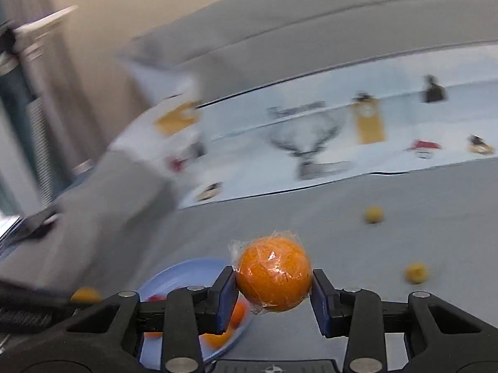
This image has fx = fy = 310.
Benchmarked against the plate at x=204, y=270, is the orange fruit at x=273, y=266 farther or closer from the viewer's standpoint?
closer
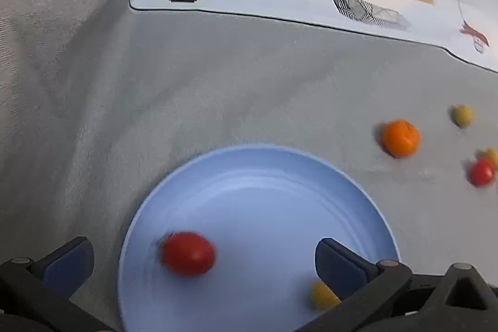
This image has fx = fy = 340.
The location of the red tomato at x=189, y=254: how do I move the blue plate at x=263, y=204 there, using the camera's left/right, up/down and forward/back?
5 centimetres left / 3 centimetres down / 4 centimetres back
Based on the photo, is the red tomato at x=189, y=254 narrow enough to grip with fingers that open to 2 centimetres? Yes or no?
no
